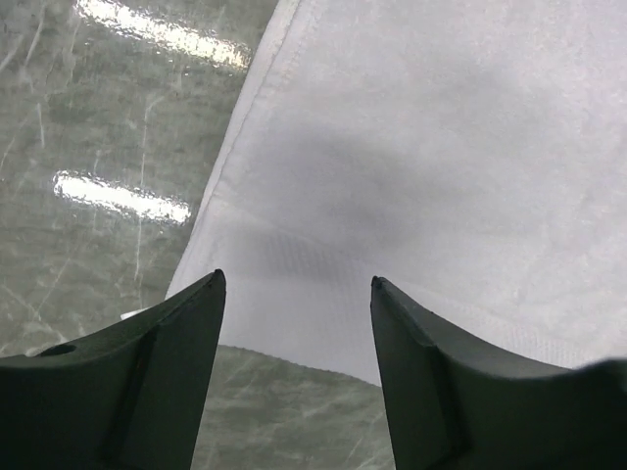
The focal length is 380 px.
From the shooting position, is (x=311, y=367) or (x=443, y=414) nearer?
(x=443, y=414)

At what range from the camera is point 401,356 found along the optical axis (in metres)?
0.099

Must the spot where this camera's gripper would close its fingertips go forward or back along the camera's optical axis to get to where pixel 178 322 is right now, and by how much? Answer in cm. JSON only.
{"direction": "back", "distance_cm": 4.9}

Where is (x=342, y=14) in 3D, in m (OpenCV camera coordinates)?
(0.015, -0.111, 0.190)

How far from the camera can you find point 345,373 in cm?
26.1

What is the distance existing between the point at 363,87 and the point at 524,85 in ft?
0.312

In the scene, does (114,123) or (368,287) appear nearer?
(114,123)

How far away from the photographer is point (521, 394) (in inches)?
1.76

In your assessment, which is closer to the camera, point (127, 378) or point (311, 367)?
point (127, 378)

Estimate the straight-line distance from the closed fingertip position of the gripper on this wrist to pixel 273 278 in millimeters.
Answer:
82

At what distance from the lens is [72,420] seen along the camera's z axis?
0.192ft

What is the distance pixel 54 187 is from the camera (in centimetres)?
19.2

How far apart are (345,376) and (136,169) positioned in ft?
0.605

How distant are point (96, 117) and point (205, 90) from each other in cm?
5.4

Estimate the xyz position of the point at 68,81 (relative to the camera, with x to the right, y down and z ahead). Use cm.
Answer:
(-11.5, -7.4, 17.9)

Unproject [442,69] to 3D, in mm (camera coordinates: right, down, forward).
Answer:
(71, -92, 207)

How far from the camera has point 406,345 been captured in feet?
0.309

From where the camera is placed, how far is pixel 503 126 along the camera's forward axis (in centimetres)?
22.2

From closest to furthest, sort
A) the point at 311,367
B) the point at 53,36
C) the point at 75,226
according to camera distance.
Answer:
the point at 53,36 → the point at 75,226 → the point at 311,367

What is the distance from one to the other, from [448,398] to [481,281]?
205 millimetres

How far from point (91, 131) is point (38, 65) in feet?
0.114

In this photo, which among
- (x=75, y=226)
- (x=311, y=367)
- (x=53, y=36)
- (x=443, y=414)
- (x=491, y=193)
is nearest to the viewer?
(x=443, y=414)

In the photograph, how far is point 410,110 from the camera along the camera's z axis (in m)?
0.211

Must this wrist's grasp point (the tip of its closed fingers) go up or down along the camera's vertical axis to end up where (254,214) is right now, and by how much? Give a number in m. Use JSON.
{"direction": "up", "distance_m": 0.030}

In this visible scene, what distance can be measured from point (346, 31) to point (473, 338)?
16.6 centimetres

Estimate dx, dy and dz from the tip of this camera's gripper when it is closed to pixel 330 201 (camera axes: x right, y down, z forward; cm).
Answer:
(1.6, -3.8, 7.1)

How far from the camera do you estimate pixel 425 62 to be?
0.204 meters
